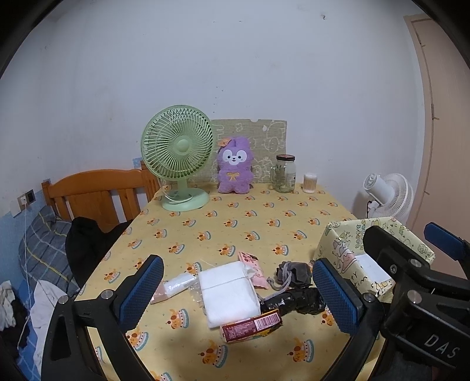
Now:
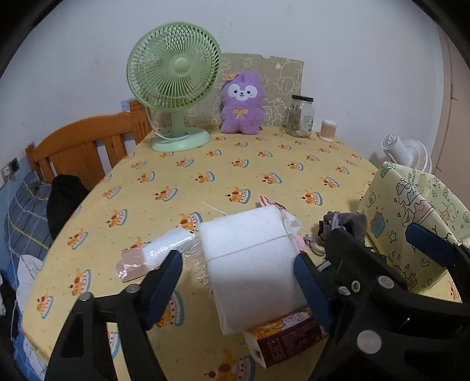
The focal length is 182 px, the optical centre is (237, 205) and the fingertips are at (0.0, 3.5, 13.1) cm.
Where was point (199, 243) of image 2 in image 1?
[198, 282]
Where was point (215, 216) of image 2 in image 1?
[207, 267]
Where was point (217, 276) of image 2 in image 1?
[206, 297]
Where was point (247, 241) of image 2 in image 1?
[222, 280]
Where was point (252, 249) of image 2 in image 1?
[225, 284]
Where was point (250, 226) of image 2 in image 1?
[224, 272]
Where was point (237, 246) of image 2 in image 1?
[217, 283]
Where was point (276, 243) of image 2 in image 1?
[238, 281]
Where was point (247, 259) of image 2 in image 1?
[222, 289]
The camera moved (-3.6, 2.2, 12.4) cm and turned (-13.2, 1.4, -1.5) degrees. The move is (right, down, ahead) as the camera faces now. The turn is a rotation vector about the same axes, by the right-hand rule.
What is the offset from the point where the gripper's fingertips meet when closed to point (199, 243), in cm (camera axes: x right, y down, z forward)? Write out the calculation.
Match in image 1: (198, 282)
Lens distortion: small
With the camera's turn undone = (198, 282) rotated by (13.2, -1.4, 1.5) degrees = (195, 235)
Parallax in y = 235 - 243 = -8 px, too small to triangulate
Depth ≈ 18.3 cm
Right of the camera ≈ -3.9 cm
Down from the camera ≈ 4.0 cm
Offset = (right, down, depth) - fingertips = (-3.9, 4.0, 18.3) - (0.0, 3.5, 13.1) = (-3.9, 0.5, 5.2) cm
Is that point where the fingertips would close? no
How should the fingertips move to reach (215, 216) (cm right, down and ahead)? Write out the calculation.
Match in image 1: (207, 267)
Lens distortion: too large to triangulate
Depth ≈ 23.7 cm
Right of the camera = (x - centre x) × depth / focal length = (215 - 237) × 23.7 / 182 = -2.9 cm
Down from the camera = (y - centre y) × depth / focal length = (216 - 205) × 23.7 / 182 = 1.4 cm
Offset = (right, down, depth) - fingertips = (-2.9, 1.4, 23.7) - (0.0, 3.5, 13.1) = (-2.9, -2.1, 10.6) cm
Is that point where the fingertips would close? no
